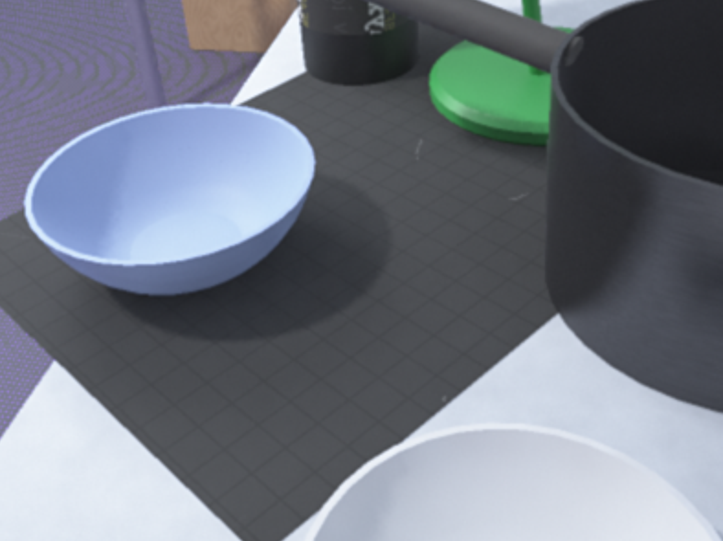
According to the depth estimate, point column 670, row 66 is 20.1in from the camera.
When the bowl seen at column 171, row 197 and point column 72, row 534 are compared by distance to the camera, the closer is point column 72, row 534.
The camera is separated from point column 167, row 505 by 15.5in.
